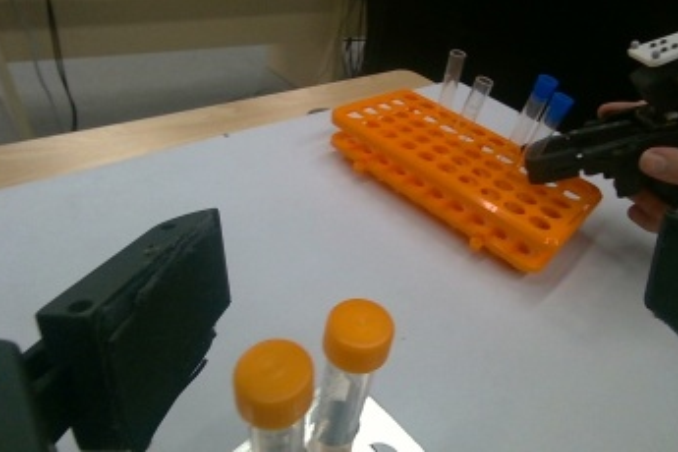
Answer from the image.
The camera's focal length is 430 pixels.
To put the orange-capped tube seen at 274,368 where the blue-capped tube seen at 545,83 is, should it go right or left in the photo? right
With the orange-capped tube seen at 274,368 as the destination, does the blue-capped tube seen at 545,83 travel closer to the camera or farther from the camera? closer
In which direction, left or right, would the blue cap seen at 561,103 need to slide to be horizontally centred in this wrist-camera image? left
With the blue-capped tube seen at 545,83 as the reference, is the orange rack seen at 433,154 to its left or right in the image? left
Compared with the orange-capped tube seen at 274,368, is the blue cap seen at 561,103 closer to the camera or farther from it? farther
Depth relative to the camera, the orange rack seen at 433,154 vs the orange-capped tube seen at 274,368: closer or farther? farther
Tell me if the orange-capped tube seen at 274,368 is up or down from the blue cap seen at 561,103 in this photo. down
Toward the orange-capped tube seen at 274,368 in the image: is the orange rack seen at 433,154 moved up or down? down
